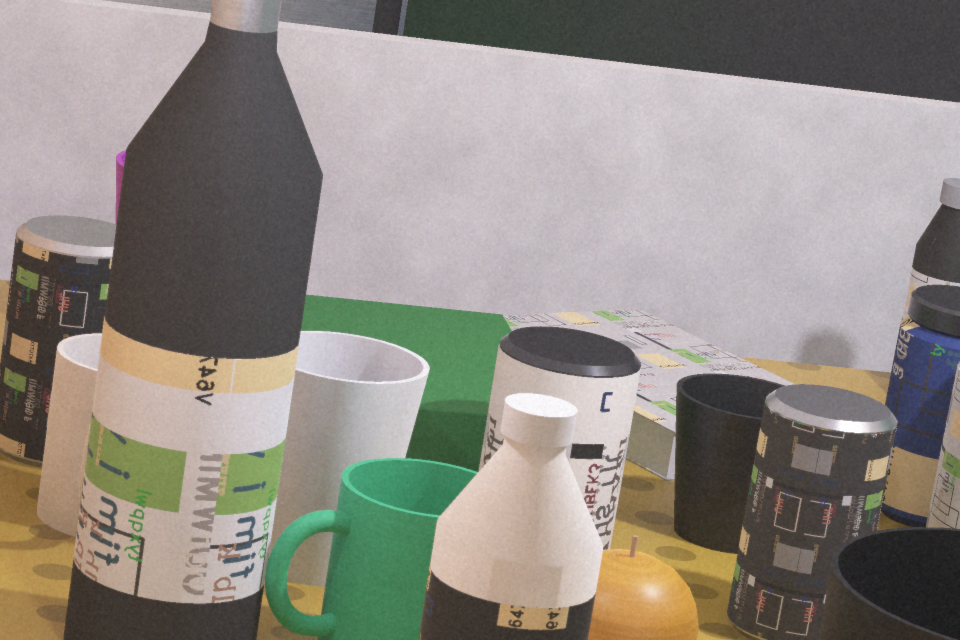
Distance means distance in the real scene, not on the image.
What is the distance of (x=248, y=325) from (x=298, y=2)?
226.5 cm

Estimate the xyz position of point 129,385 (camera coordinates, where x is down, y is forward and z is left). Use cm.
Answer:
(2.9, 157.4, 15.5)

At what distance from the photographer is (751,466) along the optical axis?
188.0 cm

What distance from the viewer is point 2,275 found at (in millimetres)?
2378

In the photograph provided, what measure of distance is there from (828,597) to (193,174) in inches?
13.54

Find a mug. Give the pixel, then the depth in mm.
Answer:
[370,550], 1624 mm

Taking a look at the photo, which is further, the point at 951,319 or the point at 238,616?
the point at 951,319

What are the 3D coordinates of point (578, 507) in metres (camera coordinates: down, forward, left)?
(0.077, 1.460, -0.040)

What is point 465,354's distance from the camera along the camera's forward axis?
1.99m

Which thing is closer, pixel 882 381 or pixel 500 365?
pixel 500 365

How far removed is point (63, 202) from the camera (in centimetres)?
237.0

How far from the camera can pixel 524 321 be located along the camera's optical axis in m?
2.17

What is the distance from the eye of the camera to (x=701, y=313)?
2.46 meters

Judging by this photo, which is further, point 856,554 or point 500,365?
point 500,365

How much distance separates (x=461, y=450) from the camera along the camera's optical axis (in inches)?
74.42

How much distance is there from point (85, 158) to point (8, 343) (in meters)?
0.52

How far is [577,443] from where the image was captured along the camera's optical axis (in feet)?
5.95

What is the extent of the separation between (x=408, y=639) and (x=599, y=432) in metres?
0.23
